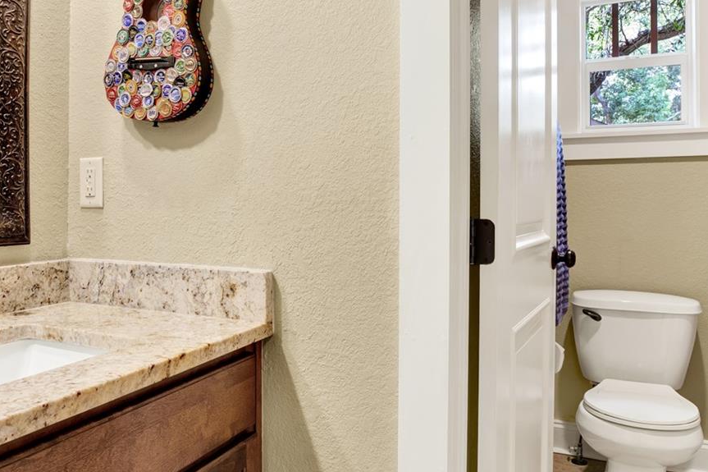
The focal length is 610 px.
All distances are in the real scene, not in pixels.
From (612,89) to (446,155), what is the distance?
6.97 ft

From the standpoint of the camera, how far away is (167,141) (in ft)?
4.47

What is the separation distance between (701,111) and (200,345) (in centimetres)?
248

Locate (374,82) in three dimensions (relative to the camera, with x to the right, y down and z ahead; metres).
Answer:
(0.04, -0.30, 1.18)

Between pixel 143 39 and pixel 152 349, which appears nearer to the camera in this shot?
pixel 152 349

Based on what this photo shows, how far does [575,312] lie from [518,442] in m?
1.34

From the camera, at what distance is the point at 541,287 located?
170 cm

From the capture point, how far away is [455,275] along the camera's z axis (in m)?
1.16

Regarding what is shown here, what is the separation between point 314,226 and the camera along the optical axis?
124 cm

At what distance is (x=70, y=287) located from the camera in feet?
4.82

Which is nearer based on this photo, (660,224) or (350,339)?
(350,339)

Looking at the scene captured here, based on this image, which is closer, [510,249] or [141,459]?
[141,459]

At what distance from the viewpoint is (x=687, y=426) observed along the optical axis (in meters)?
2.13

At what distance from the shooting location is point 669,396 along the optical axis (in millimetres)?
2374

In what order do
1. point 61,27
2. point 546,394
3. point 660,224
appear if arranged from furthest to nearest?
point 660,224 → point 546,394 → point 61,27

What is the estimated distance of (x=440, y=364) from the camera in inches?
45.3

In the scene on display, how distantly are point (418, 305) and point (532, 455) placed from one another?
2.61ft

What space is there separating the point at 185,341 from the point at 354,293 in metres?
0.34

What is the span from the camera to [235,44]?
129 centimetres

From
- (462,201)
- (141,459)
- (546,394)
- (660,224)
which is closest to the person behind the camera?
(141,459)

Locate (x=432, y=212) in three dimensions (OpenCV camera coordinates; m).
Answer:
(0.14, -0.05, 1.14)

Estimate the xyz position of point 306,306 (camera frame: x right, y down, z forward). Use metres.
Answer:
(-0.10, 0.14, 1.26)

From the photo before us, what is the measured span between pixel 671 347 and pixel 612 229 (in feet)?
1.78
